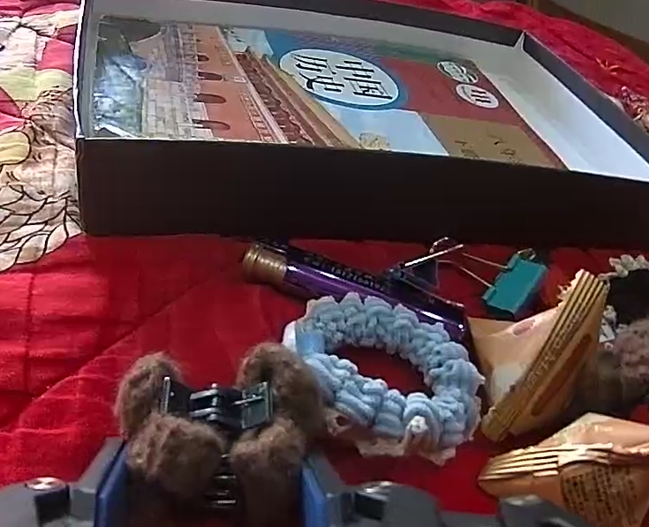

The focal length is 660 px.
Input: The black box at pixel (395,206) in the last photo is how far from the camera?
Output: 26.0 cm
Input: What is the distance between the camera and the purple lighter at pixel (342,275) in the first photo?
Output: 22.9 cm
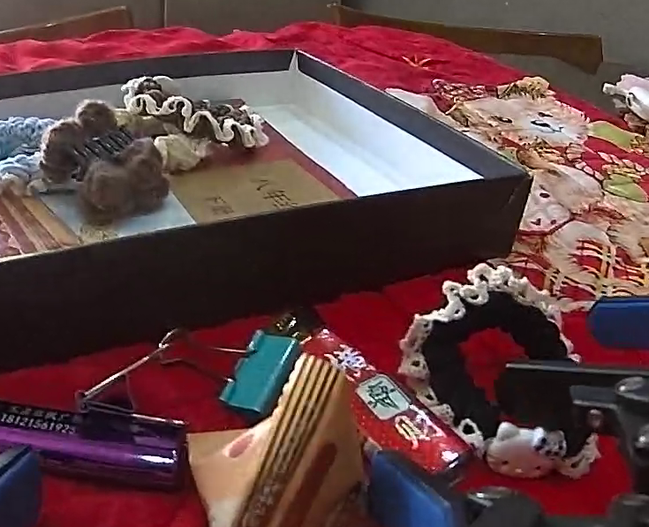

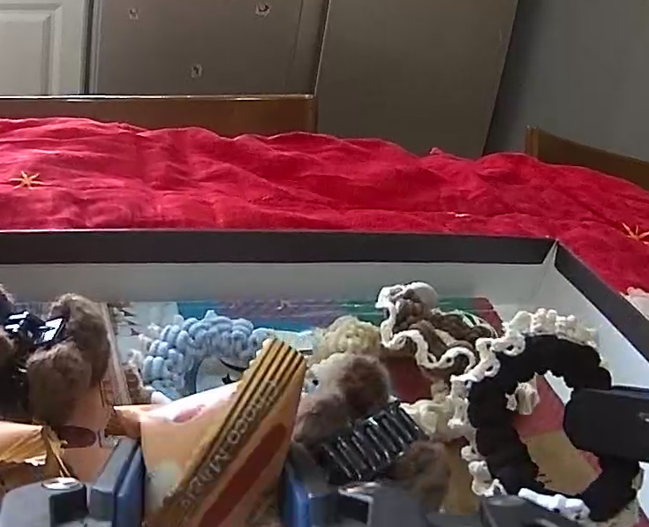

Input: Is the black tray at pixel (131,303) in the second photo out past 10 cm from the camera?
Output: yes
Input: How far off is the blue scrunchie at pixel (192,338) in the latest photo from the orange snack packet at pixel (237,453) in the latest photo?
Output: 10.3 cm
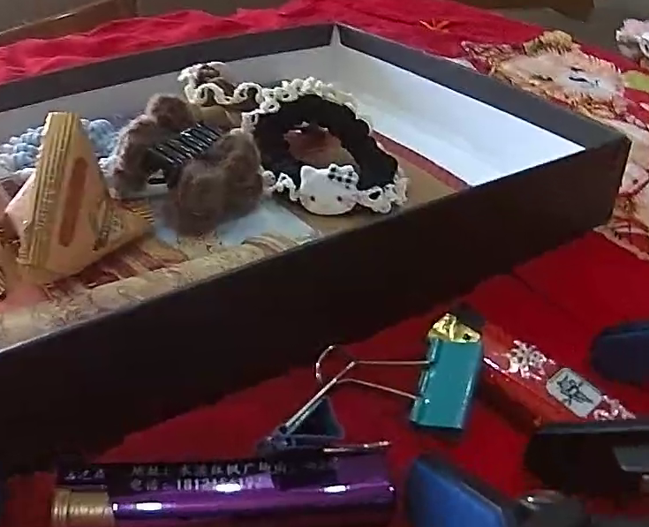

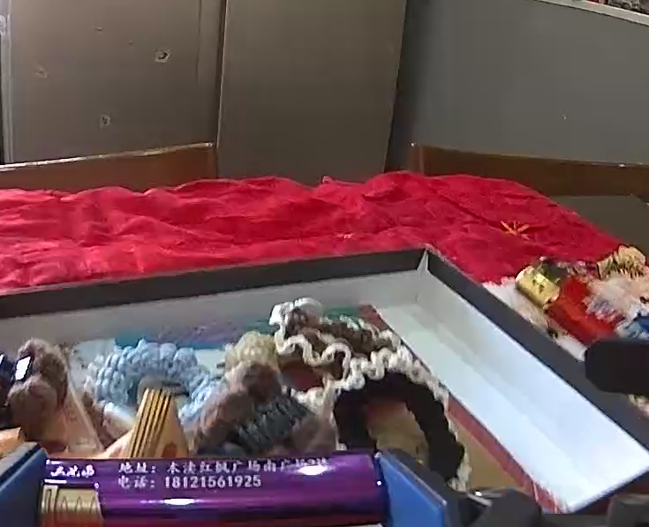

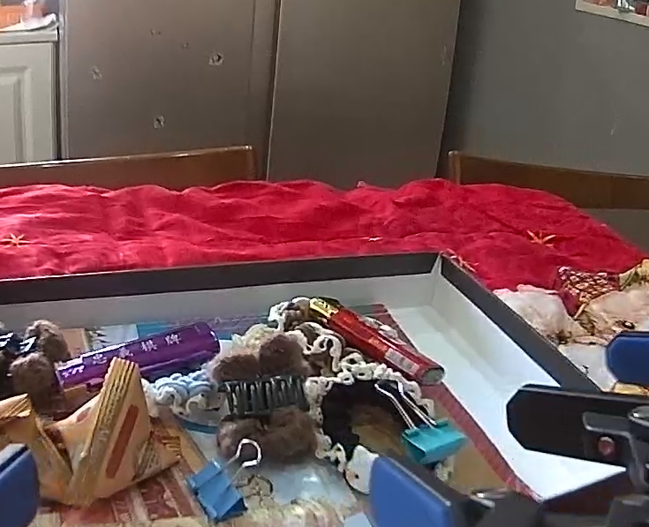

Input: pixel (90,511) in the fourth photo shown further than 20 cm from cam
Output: no
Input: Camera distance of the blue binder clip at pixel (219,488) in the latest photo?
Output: 25.6 cm
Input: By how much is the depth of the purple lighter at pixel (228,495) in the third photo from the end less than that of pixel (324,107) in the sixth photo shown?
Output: 133.3 cm
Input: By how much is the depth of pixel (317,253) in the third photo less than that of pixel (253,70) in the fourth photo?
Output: 8.6 cm
